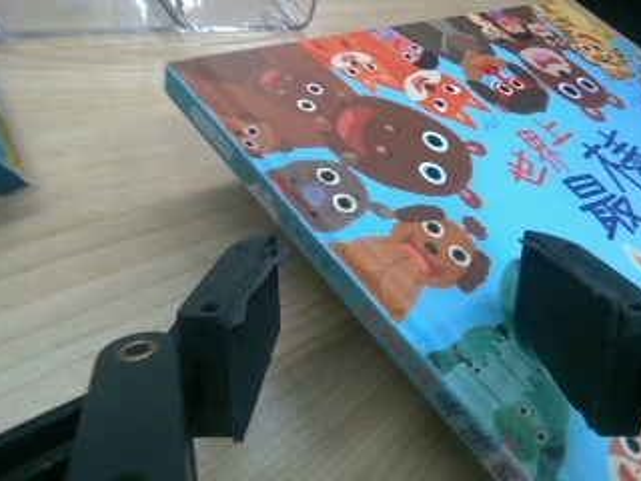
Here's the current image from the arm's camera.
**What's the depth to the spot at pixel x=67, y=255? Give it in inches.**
5.6 inches.

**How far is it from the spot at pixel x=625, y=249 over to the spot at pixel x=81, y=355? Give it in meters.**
0.161 meters.

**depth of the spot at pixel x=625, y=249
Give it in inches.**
4.8 inches.

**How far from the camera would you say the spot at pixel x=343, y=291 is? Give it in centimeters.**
8.9 centimeters.

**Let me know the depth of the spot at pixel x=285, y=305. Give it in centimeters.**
15.1 centimeters.

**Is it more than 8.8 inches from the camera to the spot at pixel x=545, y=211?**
Nope.

